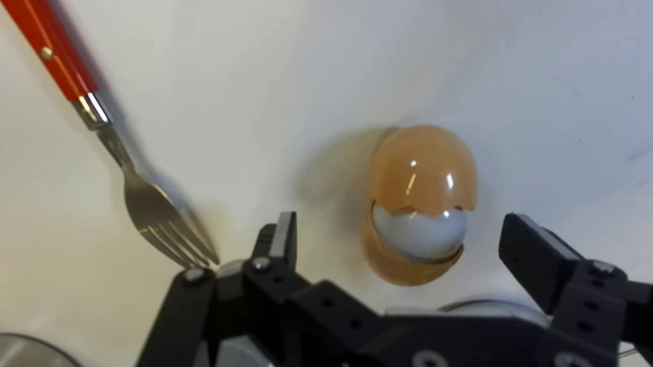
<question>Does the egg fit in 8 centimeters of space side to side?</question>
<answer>Yes.</answer>
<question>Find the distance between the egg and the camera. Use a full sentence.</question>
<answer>The egg sits 14.1 centimeters from the camera.</answer>
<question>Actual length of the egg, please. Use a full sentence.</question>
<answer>The physical length of the egg comes to roughly 6.7 centimeters.</answer>
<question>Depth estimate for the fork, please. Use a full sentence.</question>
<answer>From the viewpoint of this photo, the fork is 18.4 centimeters away.</answer>
